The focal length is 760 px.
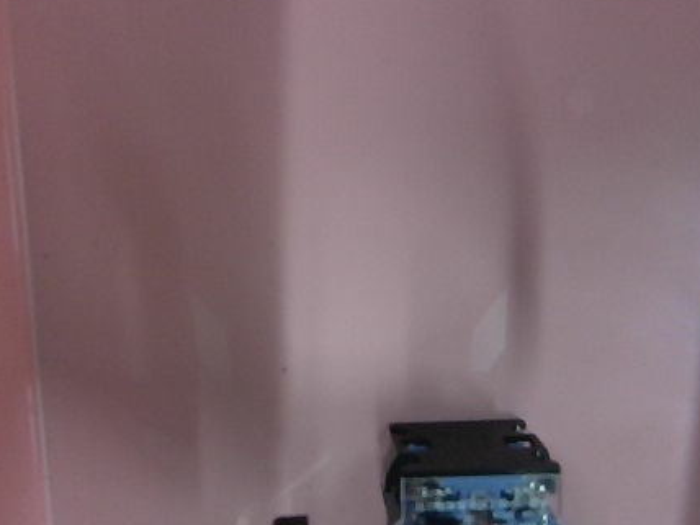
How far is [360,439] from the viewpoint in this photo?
0.179m

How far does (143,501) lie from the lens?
0.179 metres

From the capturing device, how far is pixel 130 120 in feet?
0.526

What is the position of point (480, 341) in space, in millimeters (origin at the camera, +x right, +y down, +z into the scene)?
(30, 18, 175)

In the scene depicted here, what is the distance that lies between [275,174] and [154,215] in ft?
0.092

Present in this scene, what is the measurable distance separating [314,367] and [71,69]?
8.4cm

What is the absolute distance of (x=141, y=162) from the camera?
0.162 m

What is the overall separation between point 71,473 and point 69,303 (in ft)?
0.139

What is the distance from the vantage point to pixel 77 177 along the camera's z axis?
16.2 cm

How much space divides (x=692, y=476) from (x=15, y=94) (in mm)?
177

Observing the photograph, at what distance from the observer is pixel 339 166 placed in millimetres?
165

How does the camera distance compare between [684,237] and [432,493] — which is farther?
[684,237]

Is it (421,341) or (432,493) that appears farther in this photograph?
(421,341)

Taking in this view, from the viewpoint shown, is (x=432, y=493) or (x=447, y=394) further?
(x=447, y=394)

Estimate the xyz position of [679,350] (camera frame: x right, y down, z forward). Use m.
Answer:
(0.075, 0.020, 0.177)

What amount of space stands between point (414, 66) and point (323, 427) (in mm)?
84

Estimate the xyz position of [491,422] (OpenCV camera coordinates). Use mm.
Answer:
(32, 37, 176)

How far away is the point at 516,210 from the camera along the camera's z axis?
0.169 m

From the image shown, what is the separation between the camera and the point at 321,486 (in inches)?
7.12

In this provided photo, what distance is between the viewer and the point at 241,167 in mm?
164

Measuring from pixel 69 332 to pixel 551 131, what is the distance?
0.379ft
